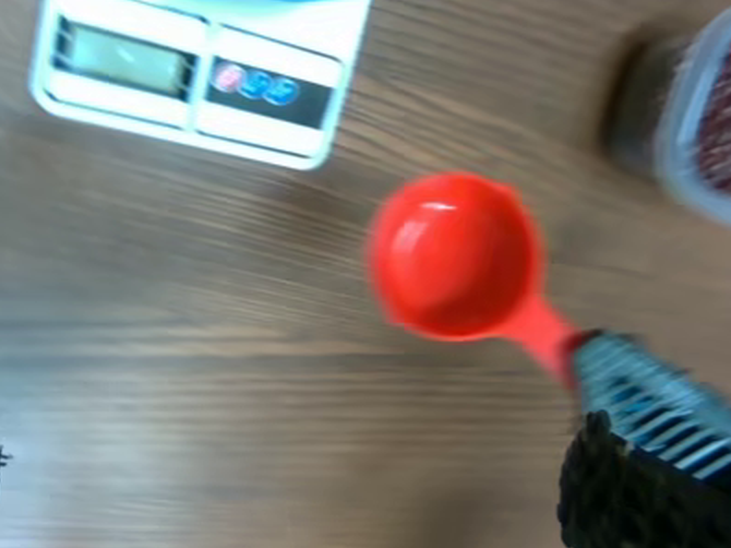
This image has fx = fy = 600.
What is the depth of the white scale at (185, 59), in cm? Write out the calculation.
Actual size: about 15.5 cm
Edges: (43, 2), (351, 70)
Size in pixels = sqrt((351 - 43)^2 + (70 - 2)^2) = 315 px
Depth = focal length * actual size / size in pixels = 600 * 15.5 / 315 = 29.5 cm
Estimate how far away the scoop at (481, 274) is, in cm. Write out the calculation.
Actual size: about 6.4 cm
Edges: (459, 340), (512, 189)
Size in pixels = sqrt((512 - 459)^2 + (340 - 189)^2) = 160 px
Depth = focal length * actual size / size in pixels = 600 * 6.4 / 160 = 24.0 cm
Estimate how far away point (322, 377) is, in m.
0.389
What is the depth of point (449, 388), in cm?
42.3
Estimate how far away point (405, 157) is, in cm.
36.8
